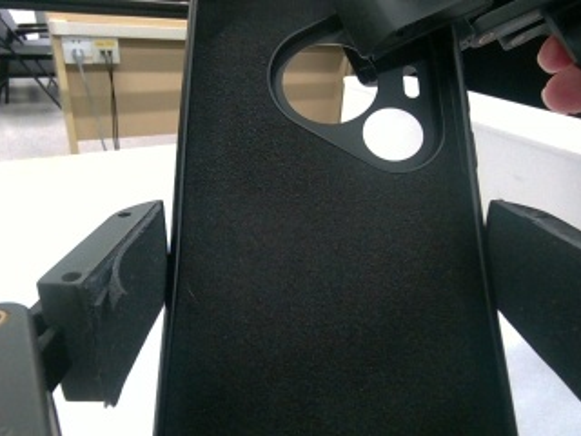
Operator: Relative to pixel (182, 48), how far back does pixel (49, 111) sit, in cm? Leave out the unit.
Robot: 125
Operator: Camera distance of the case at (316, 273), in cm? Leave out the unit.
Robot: 10
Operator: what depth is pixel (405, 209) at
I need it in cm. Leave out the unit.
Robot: 10
